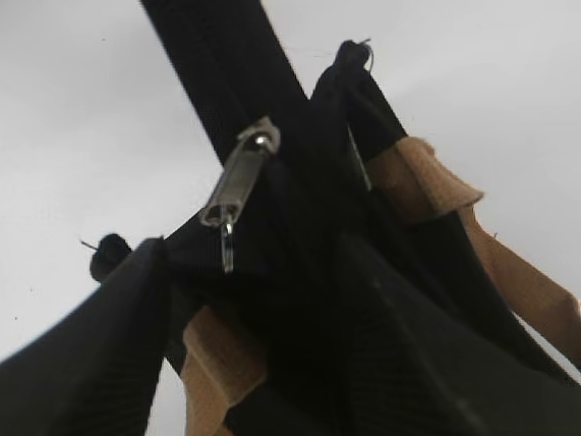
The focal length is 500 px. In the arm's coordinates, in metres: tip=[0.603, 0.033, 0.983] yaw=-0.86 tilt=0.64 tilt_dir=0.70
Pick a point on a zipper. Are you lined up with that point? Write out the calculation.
Zipper: at (204, 39)
Going straight down, the gripper lands at: (251, 278)
Error right in the picture ≈ -0.011 m
Error up in the picture ≈ 0.046 m
Picture right, in the arm's axes = (cos(yaw), sin(yaw)) = (cos(-0.86), sin(-0.86)) = (0.652, -0.758)
Picture up, in the arm's axes = (-sin(yaw), cos(yaw)) = (0.758, 0.652)
Move = error right × picture right + error up × picture up = -0.011 × (0.652, -0.758) + 0.046 × (0.758, 0.652) = (0.028, 0.038) m
New position = tip + move = (0.603, 0.033) + (0.028, 0.038) = (0.631, 0.071) m
Distance to move = √(0.028² + 0.038²) = 0.047 m
Lined up (within 0.02 m)? 0.047 ≥ 0.02, so no
